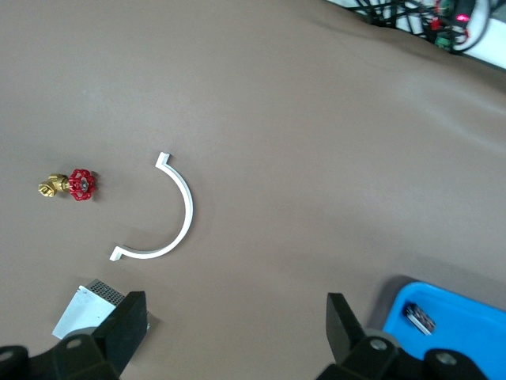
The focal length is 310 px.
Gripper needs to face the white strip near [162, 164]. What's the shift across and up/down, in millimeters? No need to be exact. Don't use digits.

left one hundred forty millimetres / up eighty millimetres

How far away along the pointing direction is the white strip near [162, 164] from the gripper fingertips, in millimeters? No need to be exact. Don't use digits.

three hundred thirty-six millimetres

